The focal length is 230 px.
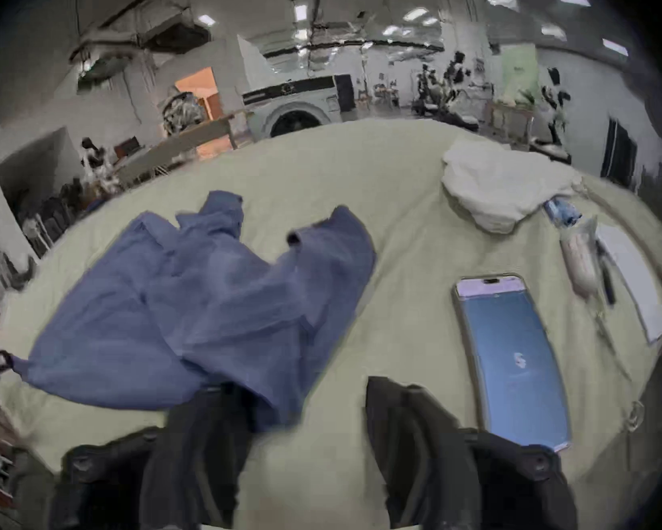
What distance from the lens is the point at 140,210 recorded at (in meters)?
0.464

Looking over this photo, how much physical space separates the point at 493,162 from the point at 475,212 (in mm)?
192

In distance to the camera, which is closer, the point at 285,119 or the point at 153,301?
the point at 153,301

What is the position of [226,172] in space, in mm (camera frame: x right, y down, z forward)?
(-264, -242, 518)

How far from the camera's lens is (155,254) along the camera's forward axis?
26.0 cm

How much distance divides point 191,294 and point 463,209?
31.7 centimetres

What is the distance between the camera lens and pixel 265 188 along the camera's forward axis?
0.378m

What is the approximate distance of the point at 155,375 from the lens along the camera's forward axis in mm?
125

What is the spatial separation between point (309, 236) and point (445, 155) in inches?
14.62

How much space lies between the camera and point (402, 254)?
0.684 feet

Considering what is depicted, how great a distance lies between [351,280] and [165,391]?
0.537 ft

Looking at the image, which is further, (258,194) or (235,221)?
(258,194)

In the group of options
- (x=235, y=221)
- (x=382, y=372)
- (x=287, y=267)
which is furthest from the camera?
(x=235, y=221)

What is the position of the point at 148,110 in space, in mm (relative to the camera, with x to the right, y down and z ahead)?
(-4435, -4033, 3597)

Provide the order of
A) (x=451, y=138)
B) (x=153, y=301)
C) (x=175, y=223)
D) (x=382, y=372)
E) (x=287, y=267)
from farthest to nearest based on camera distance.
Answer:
1. (x=451, y=138)
2. (x=175, y=223)
3. (x=153, y=301)
4. (x=287, y=267)
5. (x=382, y=372)

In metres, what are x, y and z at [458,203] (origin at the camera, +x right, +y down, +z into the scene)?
(0.166, -0.081, 0.263)

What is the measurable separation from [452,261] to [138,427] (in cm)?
30.9

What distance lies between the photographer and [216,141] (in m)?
1.092

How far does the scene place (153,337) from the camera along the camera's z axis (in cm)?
15.8

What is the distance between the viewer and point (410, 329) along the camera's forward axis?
0.153 m

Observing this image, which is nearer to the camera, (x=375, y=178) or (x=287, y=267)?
(x=287, y=267)

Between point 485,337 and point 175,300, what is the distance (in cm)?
26.2

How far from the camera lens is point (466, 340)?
0.451ft
